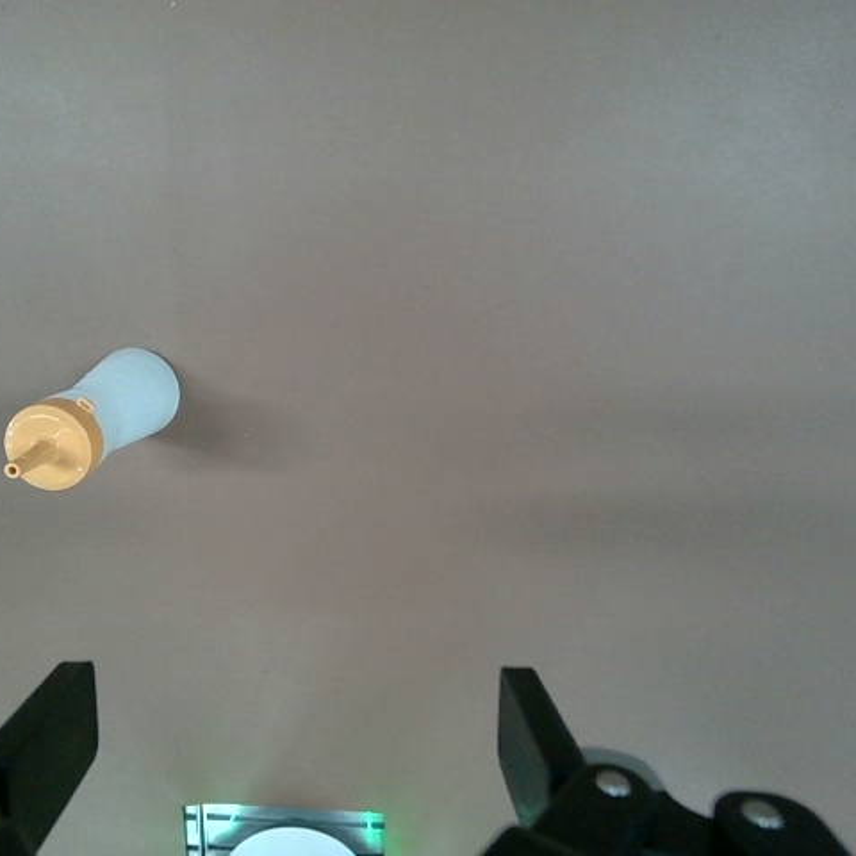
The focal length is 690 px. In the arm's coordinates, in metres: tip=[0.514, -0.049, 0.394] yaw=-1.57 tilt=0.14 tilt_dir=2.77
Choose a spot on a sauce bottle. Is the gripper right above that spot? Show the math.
Sauce bottle: pixel (95, 419)
Where the gripper would land: (355, 383)
Gap right in the picture ≈ -0.152 m
Gap up in the picture ≈ 0.004 m
Picture right, in the arm's axes = (cos(yaw), sin(yaw)) = (cos(-1.57), sin(-1.57)) = (0.001, -1.000)
Picture up, in the arm's axes = (-sin(yaw), cos(yaw)) = (1.000, 0.001)
Move = gap right * picture right + gap up * picture up = -0.152 * (0.001, -1.000) + 0.004 * (1.000, 0.001) = (0.004, 0.152) m
Target = tip + move = (0.514, -0.049) + (0.004, 0.152) = (0.518, 0.103) m
Distance to move = sqrt(0.004^2 + 0.152^2) = 0.152 m
Lined up (within 0.02 m)? 0.152 >= 0.02, so no
